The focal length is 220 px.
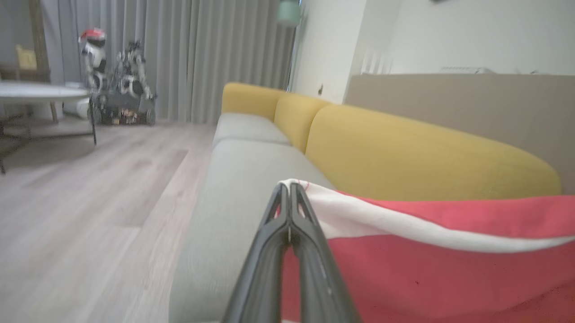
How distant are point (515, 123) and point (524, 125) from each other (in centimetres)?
2.5

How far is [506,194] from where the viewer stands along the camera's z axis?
44.3cm

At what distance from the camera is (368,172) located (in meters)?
0.816

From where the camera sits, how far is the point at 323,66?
6.932 ft

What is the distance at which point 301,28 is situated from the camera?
2.947m

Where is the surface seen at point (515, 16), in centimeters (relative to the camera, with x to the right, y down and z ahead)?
(93.2, -63.6, 82.7)

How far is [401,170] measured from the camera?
665 millimetres

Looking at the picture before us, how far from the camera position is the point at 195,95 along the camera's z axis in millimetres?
3203

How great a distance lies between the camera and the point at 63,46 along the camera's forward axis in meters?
2.622

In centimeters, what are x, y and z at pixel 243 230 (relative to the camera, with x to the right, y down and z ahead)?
(-11.0, 14.8, 54.7)

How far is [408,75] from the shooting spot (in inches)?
42.81

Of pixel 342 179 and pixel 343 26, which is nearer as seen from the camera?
pixel 342 179

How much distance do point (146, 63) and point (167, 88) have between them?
0.396 m

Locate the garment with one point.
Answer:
(427, 269)

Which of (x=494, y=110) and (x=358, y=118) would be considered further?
(x=358, y=118)

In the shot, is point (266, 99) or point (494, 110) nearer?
point (494, 110)

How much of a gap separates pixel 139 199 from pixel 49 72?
86.34 inches

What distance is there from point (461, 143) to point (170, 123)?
3248 mm
